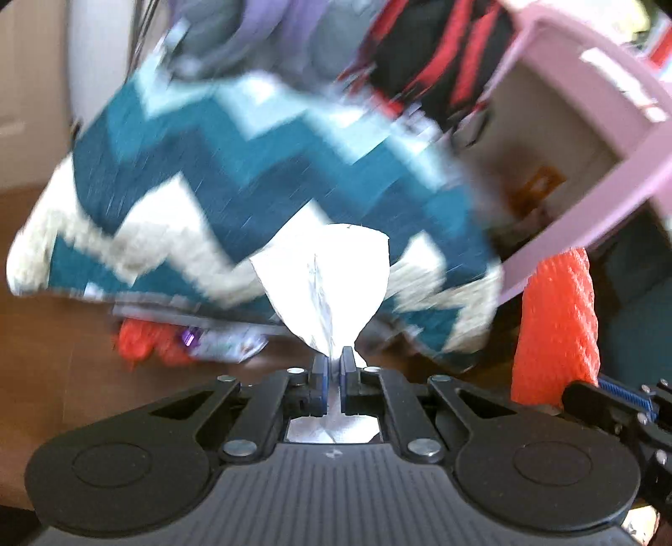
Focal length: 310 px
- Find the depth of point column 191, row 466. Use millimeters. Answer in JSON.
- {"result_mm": 50}
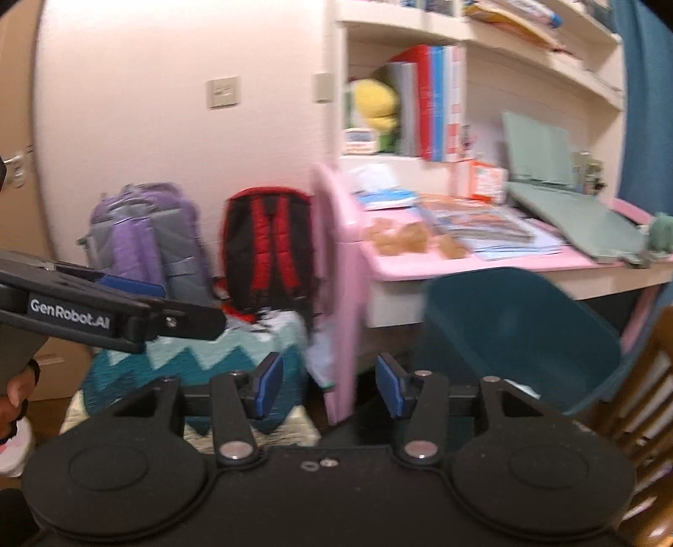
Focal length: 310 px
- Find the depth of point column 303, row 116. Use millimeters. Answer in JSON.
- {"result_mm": 767}
